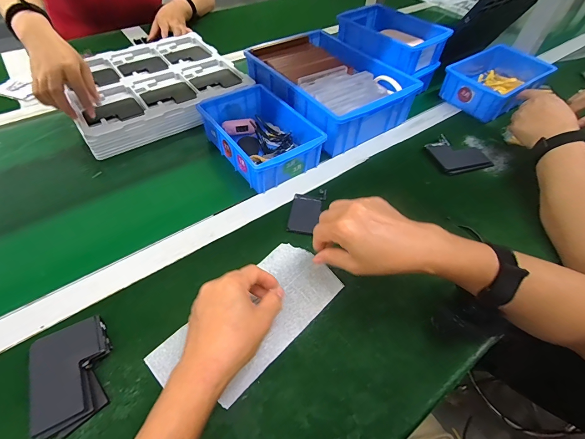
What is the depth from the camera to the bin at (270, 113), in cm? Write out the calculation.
Opposite edges: (228, 93), (300, 174)
Physical size across the line of sight ≈ 18.6 cm
Size in the image = √((300 − 228)² + (174 − 93)²) = 108 px
Focal length ≈ 310 px
Depth = focal length × physical size ÷ size in the image = 310 × 18.6 ÷ 108 = 53.4 cm
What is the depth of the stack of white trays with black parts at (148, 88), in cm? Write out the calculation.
Opposite edges: (83, 139), (252, 79)
Physical size across the line of sight ≈ 36.4 cm
Size in the image = √((252 − 83)² + (139 − 79)²) = 179 px
Depth = focal length × physical size ÷ size in the image = 310 × 36.4 ÷ 179 = 63.0 cm
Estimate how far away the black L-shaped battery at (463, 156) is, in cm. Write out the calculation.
Opposite edges: (426, 144), (485, 168)
Physical size across the line of sight ≈ 11.9 cm
Size in the image = √((485 − 426)² + (168 − 144)²) = 64 px
Depth = focal length × physical size ÷ size in the image = 310 × 11.9 ÷ 64 = 57.6 cm
